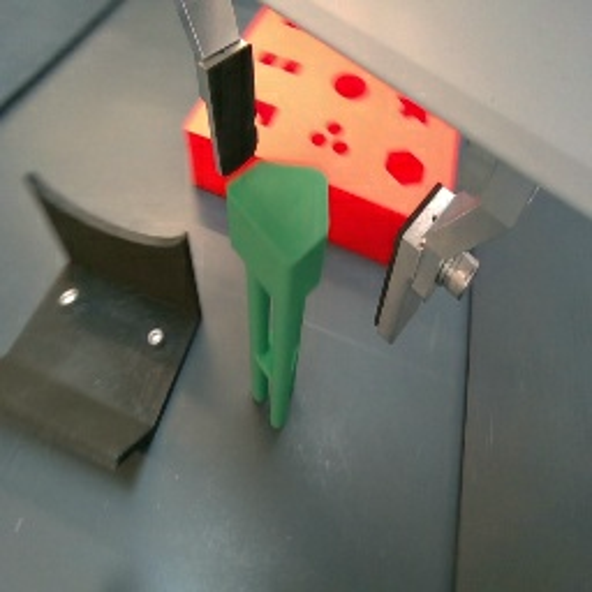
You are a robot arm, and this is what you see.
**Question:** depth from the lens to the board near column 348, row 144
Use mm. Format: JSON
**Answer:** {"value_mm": 317}

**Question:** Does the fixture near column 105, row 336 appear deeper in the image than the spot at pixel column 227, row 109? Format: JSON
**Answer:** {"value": true}

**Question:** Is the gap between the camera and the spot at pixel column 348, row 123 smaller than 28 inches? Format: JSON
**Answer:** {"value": true}

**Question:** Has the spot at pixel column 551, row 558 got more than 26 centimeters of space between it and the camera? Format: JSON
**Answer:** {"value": false}

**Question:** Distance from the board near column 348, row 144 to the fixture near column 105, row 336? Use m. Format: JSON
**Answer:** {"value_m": 0.231}

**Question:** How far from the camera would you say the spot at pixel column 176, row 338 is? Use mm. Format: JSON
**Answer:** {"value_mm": 273}

